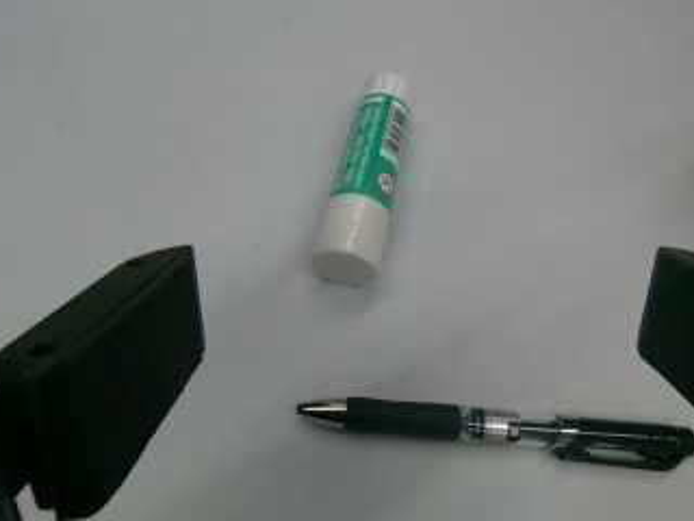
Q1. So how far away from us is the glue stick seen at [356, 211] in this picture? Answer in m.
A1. 0.173 meters.

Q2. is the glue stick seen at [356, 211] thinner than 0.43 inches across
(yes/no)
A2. No.

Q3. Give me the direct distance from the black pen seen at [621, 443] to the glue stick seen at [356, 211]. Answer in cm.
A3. 12.4 centimeters.

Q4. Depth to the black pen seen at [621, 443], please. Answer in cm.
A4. 16.4 centimeters.

